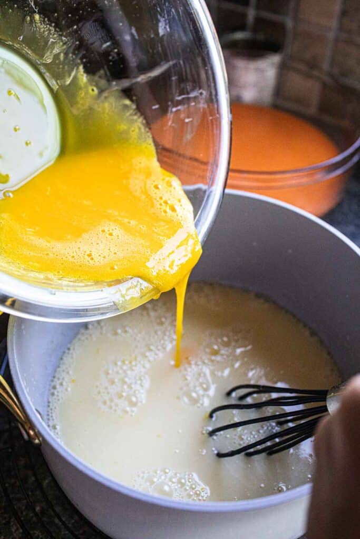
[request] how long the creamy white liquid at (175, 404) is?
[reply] I'd put the creamy white liquid at (175, 404) at 21.8 cm.
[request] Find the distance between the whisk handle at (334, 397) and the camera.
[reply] About 47.7 cm from the camera.
